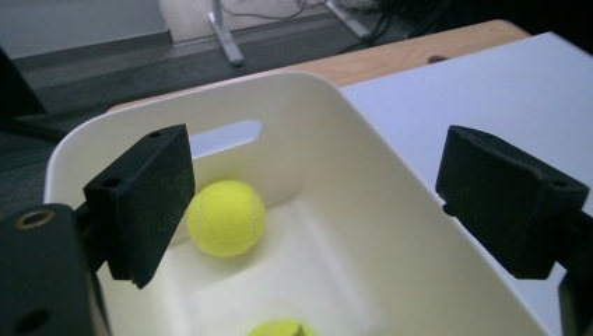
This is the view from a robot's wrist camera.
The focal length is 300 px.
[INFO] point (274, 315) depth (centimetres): 25
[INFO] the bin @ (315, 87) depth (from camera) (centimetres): 22
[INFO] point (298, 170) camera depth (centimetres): 30
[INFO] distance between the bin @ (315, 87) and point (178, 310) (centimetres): 21
